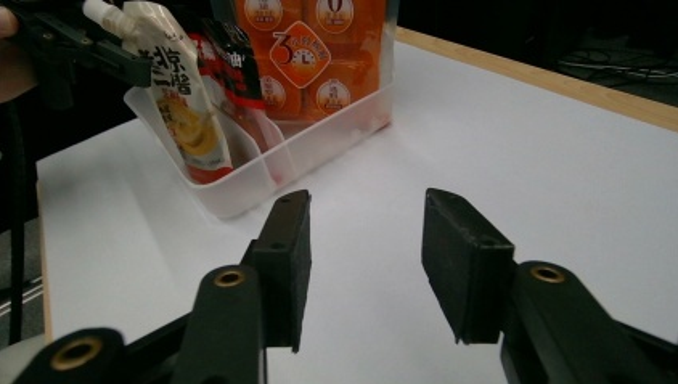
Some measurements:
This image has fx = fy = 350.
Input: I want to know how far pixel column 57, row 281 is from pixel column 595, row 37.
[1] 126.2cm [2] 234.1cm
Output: 2
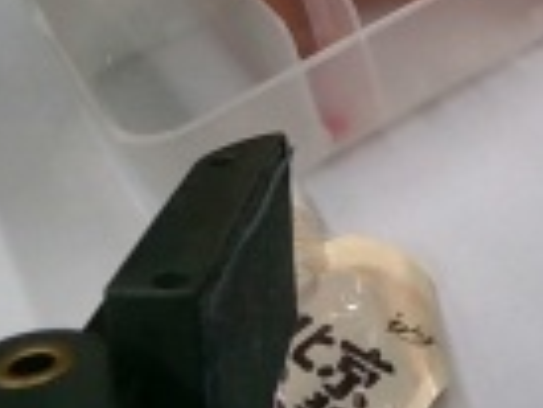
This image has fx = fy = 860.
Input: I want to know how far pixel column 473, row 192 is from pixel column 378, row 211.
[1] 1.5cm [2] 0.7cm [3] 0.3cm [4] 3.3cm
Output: 4
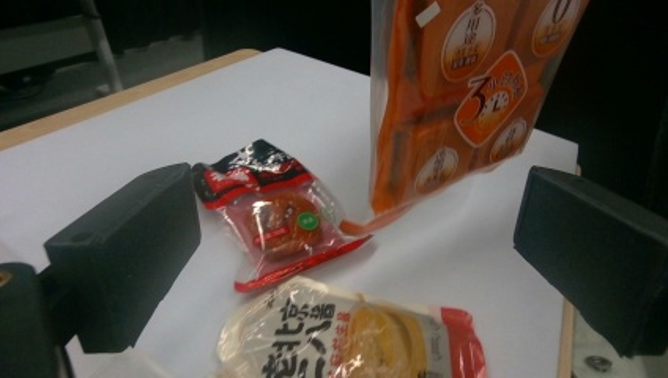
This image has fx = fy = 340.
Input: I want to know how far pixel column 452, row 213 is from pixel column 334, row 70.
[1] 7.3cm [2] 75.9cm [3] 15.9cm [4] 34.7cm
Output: 4
